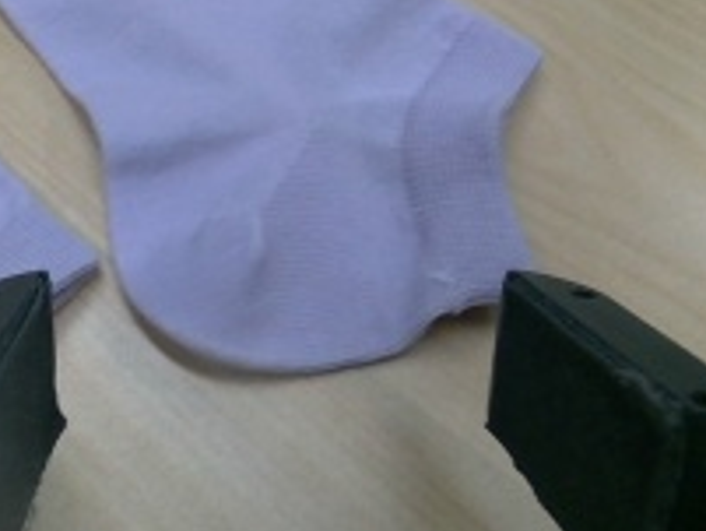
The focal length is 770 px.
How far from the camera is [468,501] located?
12.2 cm

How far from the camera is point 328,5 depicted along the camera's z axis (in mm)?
173

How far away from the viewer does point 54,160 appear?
14.2cm

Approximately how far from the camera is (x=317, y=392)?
127 mm

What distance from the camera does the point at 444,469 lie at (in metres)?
0.12

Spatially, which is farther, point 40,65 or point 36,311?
point 40,65

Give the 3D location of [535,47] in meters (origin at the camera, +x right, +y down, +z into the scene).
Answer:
(0.038, -0.047, 0.175)

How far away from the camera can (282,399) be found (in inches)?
4.92

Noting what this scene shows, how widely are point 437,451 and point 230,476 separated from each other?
0.109 ft

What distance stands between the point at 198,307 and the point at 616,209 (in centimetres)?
8.3

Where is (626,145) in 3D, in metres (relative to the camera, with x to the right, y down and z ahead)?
(0.054, -0.024, 0.168)

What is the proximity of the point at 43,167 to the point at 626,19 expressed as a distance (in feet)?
0.44

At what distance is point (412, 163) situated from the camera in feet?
0.50

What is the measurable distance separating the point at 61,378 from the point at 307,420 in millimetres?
41

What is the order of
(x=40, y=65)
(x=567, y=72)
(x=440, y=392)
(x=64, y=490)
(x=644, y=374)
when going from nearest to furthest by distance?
1. (x=644, y=374)
2. (x=64, y=490)
3. (x=440, y=392)
4. (x=40, y=65)
5. (x=567, y=72)

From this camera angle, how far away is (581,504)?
3.31 inches

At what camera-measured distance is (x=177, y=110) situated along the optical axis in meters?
0.15

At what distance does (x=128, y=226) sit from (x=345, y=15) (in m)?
0.07

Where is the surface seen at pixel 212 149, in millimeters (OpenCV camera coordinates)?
(-27, -22, 146)

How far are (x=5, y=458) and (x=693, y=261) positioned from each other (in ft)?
0.42

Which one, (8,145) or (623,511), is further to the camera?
(8,145)

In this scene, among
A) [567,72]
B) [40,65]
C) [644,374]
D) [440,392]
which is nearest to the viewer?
[644,374]

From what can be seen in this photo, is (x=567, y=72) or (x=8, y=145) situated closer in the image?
(x=8, y=145)
